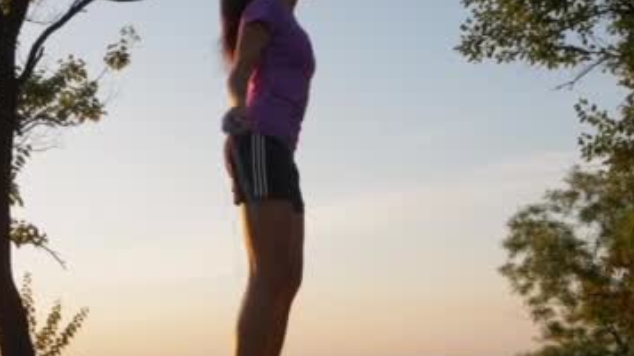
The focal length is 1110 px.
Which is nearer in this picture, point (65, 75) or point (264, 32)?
point (264, 32)

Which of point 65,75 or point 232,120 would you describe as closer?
point 232,120

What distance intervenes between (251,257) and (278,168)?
387 mm

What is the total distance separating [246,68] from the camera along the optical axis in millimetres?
4579

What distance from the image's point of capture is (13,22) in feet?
33.1

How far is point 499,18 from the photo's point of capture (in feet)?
57.2

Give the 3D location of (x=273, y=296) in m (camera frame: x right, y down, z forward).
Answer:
(-0.18, 0.49, 4.54)

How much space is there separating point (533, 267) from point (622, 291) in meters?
24.1

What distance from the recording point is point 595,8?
17.3 m

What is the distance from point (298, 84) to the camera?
186 inches

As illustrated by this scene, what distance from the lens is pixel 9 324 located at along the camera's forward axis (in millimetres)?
9690

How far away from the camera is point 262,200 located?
449 centimetres

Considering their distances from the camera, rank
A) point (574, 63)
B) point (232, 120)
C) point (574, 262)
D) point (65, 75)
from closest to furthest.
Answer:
point (232, 120)
point (65, 75)
point (574, 63)
point (574, 262)

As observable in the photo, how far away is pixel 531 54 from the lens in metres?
17.2

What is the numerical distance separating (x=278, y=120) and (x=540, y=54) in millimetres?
13223

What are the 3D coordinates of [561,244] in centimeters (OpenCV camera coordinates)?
(683, 187, 3151)

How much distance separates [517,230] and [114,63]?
2198cm

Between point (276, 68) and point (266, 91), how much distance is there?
0.38ft

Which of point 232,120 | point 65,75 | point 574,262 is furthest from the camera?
point 574,262

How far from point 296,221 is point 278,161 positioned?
271 mm

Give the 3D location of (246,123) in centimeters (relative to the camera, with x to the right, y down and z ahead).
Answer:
(-28, -22, 444)

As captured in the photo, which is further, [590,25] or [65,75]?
[590,25]

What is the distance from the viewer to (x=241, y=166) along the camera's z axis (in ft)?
14.8
